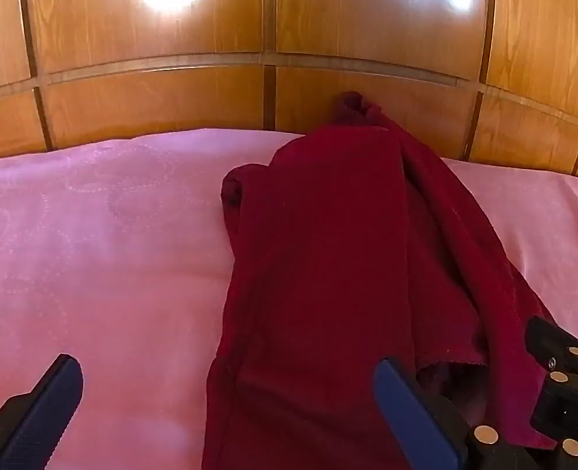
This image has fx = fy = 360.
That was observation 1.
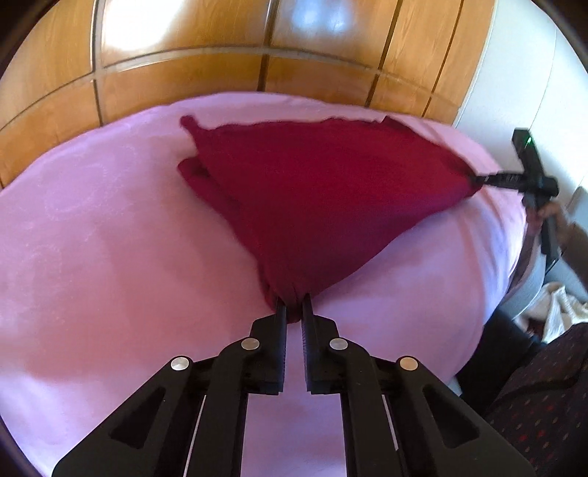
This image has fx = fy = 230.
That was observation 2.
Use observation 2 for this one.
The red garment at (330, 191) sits 20.2 centimeters from the camera.
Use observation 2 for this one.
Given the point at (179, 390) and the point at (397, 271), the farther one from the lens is the point at (397, 271).
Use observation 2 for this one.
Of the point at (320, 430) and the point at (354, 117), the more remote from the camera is the point at (354, 117).
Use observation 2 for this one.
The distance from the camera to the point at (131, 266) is 16.0 centimeters.
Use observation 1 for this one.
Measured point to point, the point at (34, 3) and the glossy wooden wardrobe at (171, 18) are 22.6 centimeters apart.
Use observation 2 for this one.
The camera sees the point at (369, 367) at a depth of 6.4 centimeters.
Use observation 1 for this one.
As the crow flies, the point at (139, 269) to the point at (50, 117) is 40.3 centimeters.
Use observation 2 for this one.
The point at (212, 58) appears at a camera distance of 36.8 centimeters.
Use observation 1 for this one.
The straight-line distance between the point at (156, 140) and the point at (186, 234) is 23.9 centimeters.
